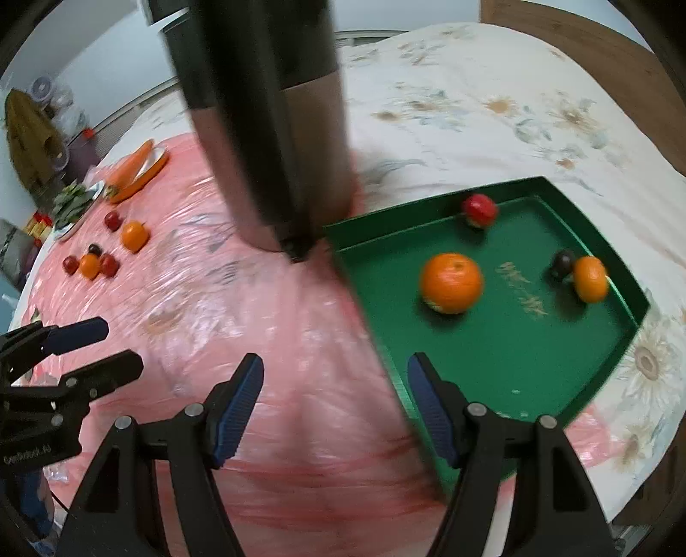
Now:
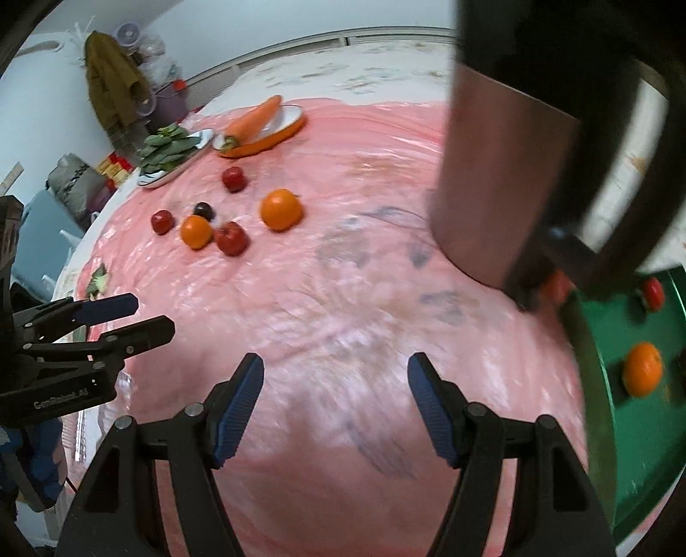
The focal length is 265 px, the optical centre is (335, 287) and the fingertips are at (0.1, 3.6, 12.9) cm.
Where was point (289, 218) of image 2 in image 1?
[140, 241]
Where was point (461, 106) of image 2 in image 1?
[198, 130]
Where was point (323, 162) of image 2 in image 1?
[168, 192]
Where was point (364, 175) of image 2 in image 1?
[191, 195]
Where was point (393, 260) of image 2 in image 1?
[195, 251]
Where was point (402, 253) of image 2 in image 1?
[203, 245]
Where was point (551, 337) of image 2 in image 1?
[316, 277]
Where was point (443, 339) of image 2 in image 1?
[216, 296]
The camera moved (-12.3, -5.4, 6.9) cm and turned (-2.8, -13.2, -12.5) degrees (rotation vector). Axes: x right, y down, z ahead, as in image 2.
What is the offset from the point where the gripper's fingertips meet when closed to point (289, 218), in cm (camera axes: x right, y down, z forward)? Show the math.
Same point in image 1: (140, 241)
Lens distortion: too large to triangulate
Depth ≈ 24.1 cm
Right of the camera ≈ -4.3 cm
Down from the camera ≈ -6.5 cm
From the fingertips = (right, down, depth) - fingertips = (-4.3, -6.5, 24.1) - (0.1, 3.6, 12.9) = (-4.4, -10.1, 11.2) cm
Would the fingertips close on that exact spot? no
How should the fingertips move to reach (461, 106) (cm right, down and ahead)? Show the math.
Same point in image 1: (198, 130)
Lens distortion: too large to triangulate
Depth ≈ 12.1 cm
Right of the camera ≈ 7.8 cm
Down from the camera ≈ -11.2 cm
From the fingertips = (right, down, depth) - fingertips = (7.8, -11.2, 12.1) - (0.1, 3.6, 12.9) = (7.7, -14.8, -0.8) cm
Would the fingertips close on that exact spot? no
